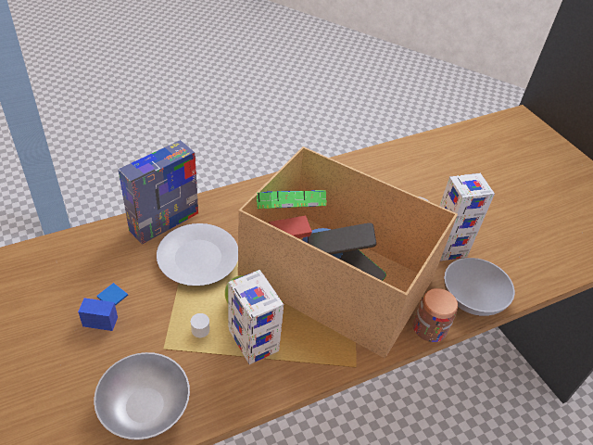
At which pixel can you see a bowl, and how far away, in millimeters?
(479, 286), 1427 millimeters

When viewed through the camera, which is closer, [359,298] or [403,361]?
[359,298]

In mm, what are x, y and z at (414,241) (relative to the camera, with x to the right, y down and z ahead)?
(270, 44, 1383)

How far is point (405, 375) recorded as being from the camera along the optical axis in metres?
2.231

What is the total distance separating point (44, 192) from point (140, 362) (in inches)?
58.30

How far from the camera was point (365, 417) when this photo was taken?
2102mm

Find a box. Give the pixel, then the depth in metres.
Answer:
[470, 211], 1.366 metres

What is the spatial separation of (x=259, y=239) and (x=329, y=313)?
0.218 metres

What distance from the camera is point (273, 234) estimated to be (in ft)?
3.994

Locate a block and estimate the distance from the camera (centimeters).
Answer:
(98, 314), 122.4 centimeters

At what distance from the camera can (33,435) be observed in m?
1.092

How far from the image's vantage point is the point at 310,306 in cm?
130.1

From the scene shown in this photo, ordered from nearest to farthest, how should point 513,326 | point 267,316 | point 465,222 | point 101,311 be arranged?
point 267,316, point 101,311, point 465,222, point 513,326

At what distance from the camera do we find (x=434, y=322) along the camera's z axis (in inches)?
49.47

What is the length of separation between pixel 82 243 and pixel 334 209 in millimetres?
619

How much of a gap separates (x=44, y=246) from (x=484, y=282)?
1.052m

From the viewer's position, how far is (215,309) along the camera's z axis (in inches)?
52.03

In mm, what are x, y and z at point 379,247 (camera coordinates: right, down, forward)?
(200, 62, 1458)

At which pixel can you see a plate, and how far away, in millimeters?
[197,254], 1423 millimeters

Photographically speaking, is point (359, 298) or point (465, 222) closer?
point (359, 298)

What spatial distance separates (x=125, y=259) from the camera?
1.403 metres
